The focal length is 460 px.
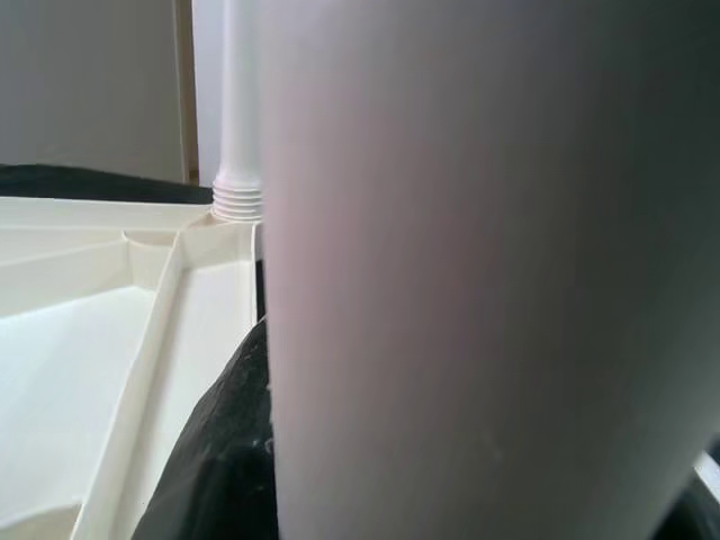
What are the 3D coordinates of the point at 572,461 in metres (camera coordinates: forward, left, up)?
(0.064, -0.030, -0.028)

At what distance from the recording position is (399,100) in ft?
0.174

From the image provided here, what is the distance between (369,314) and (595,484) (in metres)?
0.041

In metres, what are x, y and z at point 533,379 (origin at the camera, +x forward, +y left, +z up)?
(0.059, -0.023, -0.015)

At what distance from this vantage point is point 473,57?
0.052 meters

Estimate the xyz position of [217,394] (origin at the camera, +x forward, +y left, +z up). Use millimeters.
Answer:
(69, 22, -20)

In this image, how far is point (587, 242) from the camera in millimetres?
54

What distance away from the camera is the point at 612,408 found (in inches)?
2.39

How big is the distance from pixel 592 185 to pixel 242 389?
0.054 meters

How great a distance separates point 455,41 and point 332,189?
2.2 centimetres

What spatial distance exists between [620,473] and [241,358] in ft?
0.192

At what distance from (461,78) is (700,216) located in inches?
1.27

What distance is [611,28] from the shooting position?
0.162 feet

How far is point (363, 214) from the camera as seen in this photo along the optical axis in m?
0.056

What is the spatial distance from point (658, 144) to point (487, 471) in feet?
0.156

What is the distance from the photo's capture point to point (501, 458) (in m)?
0.064

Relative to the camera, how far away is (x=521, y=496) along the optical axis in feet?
0.216

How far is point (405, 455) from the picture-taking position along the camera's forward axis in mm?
65
